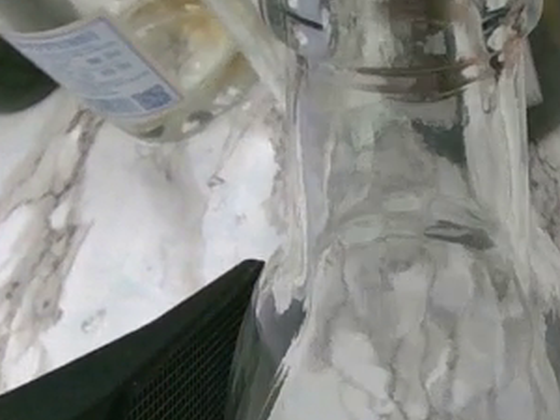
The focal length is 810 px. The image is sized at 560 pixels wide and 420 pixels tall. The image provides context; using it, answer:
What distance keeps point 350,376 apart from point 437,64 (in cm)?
3.8

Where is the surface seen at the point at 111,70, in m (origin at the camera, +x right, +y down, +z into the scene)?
(-0.066, -0.057, 0.348)

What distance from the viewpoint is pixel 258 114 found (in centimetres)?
39.1

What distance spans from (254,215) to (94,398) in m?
0.28

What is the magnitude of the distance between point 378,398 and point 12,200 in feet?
1.19

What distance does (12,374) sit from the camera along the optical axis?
1.257 feet

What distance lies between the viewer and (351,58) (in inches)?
3.10

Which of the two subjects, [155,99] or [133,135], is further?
[133,135]

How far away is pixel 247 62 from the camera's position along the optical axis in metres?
0.39

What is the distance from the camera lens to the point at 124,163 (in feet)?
1.34

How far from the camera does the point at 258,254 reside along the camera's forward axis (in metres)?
0.36

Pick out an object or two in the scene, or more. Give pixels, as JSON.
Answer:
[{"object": "clear glass wine bottle", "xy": [409, 262]}]

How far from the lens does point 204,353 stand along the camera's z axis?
105 millimetres

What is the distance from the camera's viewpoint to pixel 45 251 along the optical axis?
0.41 meters

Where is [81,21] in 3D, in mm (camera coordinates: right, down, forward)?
(-72, -71, 325)

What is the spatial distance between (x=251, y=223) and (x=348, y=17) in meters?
0.29
